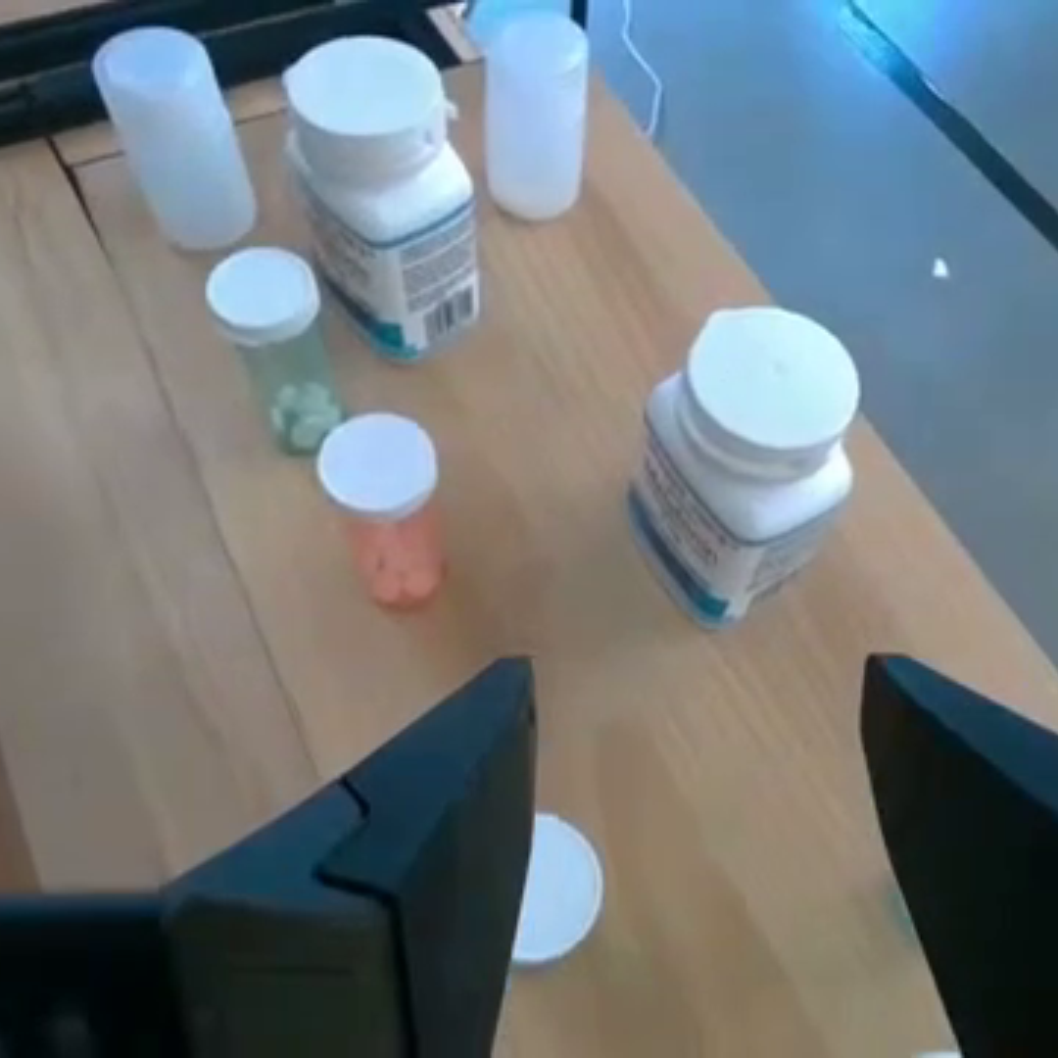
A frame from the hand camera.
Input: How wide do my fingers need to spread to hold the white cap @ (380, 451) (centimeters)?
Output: 2.6 cm wide.
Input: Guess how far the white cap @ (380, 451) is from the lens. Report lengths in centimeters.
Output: It's 21.8 cm away.
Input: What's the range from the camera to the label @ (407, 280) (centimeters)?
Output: Somewhere near 27.3 cm.
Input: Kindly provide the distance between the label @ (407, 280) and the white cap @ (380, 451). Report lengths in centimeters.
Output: Roughly 7.6 cm in a straight line.
